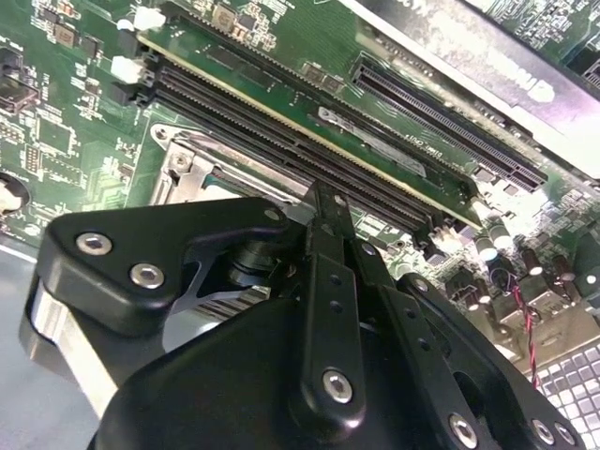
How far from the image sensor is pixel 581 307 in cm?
17.7

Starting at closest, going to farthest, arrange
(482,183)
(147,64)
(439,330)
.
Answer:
(439,330)
(147,64)
(482,183)

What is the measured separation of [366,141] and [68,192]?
0.522 feet

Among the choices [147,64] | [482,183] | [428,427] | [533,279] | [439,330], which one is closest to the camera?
[428,427]

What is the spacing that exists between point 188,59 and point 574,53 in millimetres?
131

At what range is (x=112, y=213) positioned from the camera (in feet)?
0.264

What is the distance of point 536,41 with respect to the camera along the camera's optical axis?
5.01 inches

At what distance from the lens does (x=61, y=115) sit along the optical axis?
0.550 feet

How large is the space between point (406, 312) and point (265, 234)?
0.042 meters

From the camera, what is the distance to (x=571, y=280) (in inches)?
7.24

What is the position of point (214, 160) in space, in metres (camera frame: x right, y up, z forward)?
(-0.038, 0.028, 0.169)

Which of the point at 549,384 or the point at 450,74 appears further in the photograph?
the point at 549,384

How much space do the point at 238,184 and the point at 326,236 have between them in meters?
0.073

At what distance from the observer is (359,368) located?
0.069 m

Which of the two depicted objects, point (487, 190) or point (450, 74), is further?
point (487, 190)

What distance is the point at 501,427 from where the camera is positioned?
3.19 inches

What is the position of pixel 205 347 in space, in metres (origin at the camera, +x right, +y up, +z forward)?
(-0.017, -0.023, 0.067)

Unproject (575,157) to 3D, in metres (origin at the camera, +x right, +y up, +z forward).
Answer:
(0.058, 0.014, 0.077)

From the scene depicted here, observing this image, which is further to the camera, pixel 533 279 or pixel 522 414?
pixel 533 279

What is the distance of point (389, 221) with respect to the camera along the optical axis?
179mm

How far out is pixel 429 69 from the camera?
0.071m

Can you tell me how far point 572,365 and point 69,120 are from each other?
26.0 centimetres

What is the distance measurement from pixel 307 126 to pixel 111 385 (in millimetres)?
94
